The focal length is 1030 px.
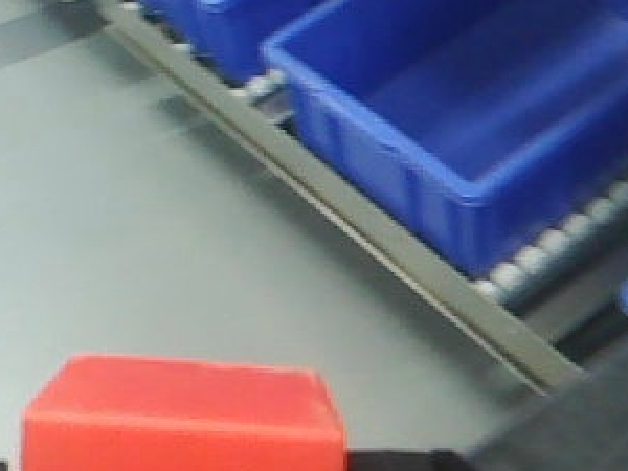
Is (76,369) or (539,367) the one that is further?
(539,367)

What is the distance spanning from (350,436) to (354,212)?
0.269 meters

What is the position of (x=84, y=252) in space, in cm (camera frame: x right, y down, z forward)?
(-32.3, 2.4, 143.6)

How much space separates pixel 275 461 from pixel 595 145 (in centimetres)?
108.6

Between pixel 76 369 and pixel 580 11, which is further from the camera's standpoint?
pixel 580 11

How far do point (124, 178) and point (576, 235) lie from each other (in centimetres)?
67.9

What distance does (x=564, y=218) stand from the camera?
119.7cm

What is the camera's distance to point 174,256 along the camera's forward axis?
1.436 m

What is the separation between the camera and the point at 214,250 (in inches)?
57.04

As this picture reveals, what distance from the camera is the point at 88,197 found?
1514 mm

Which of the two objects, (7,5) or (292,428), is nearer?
(292,428)

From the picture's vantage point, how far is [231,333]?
52.90 inches

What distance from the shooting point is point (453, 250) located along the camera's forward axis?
1152 mm

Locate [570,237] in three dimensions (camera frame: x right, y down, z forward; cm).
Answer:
(27.5, 0.3, 118.2)

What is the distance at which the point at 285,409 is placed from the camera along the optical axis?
0.122 m

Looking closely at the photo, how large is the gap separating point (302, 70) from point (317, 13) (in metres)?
0.102

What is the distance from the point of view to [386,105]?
4.458 ft

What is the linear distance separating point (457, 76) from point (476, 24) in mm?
93

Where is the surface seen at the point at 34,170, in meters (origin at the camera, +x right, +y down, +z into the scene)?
(-0.427, -0.100, 1.551)

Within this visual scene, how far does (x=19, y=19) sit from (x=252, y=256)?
0.727 meters

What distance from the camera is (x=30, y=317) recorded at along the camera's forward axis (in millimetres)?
1346

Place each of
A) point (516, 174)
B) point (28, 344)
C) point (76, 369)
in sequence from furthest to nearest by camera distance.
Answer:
1. point (28, 344)
2. point (516, 174)
3. point (76, 369)

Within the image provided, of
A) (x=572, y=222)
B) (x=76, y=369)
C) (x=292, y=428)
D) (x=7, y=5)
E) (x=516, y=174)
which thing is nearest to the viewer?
(x=292, y=428)
